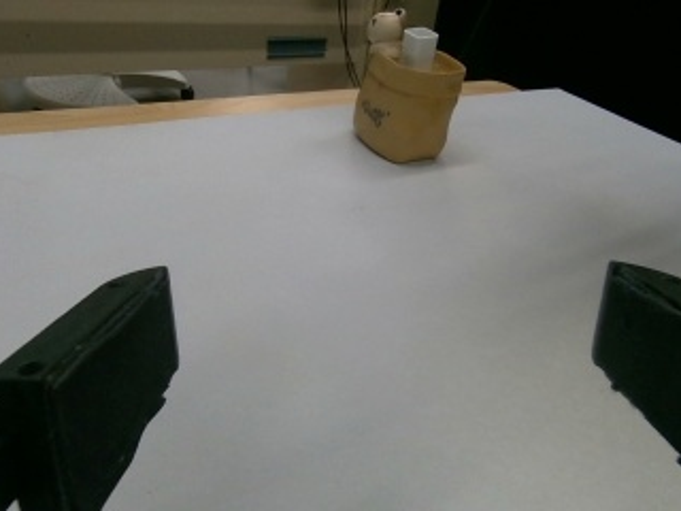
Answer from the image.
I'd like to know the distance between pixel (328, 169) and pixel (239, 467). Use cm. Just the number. 24.4
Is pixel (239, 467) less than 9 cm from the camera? Nope.
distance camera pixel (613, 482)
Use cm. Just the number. 18.3
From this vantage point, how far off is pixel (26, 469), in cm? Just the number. 5.9
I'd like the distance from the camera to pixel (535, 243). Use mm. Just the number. 315
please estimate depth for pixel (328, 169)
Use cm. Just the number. 36.3
